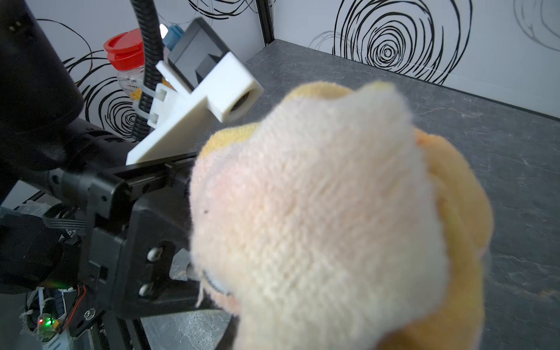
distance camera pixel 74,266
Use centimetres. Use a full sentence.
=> Pixel 74,266 has a depth from the camera of 33.8 centimetres.
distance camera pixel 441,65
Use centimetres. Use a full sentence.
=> Pixel 441,65 has a depth from the camera of 44.4 centimetres.
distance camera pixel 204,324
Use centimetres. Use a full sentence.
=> Pixel 204,324 has a depth from the camera of 28.7 centimetres.
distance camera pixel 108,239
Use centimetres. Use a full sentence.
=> Pixel 108,239 has a depth from the camera of 9.4 centimetres.
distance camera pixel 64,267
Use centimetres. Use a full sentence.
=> Pixel 64,267 has a depth from the camera of 32.7 centimetres.
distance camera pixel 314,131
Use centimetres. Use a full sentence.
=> Pixel 314,131 has a depth from the camera of 5.2 centimetres.
